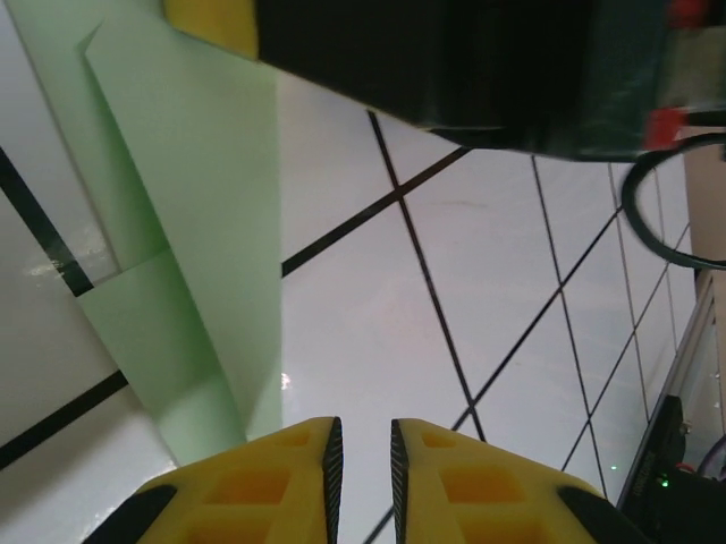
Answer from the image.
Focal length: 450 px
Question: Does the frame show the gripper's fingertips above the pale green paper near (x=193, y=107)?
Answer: no

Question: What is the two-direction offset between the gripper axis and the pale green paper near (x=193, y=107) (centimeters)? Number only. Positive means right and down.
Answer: (-4.2, -6.1)

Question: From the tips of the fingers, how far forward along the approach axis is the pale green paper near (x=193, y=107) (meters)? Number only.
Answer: 0.046

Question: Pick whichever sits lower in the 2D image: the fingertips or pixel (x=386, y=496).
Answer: pixel (x=386, y=496)

